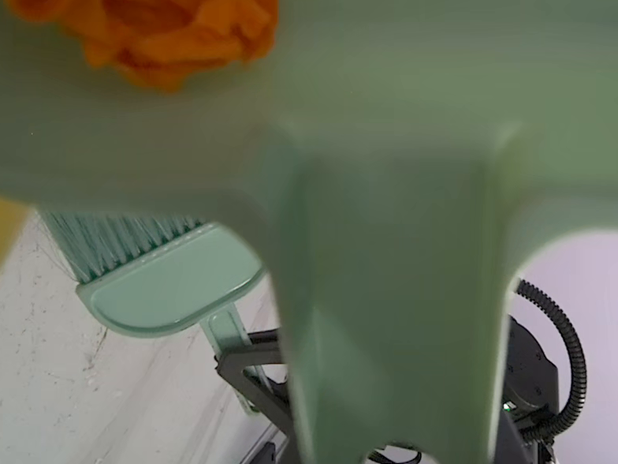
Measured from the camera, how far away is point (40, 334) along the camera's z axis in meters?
0.440

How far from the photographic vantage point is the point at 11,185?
70 millimetres

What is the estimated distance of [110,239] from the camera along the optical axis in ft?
1.114

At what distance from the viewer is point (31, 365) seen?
1.432ft

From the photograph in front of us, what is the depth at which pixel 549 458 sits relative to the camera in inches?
15.93

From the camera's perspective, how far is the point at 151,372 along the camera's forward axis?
556 millimetres

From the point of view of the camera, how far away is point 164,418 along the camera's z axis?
22.95 inches

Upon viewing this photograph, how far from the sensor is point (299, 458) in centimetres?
8.4
